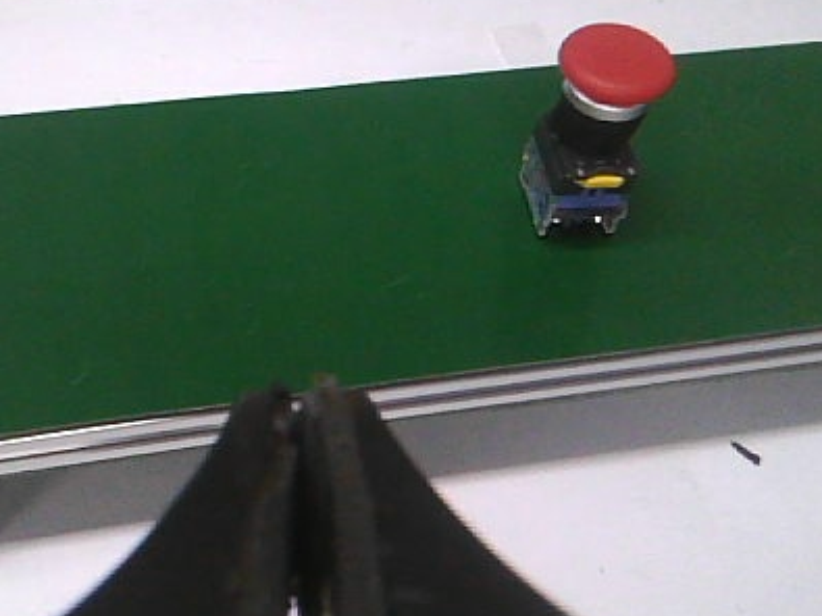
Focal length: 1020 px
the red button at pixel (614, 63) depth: 0.33 m
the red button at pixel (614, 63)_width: 0.04 m
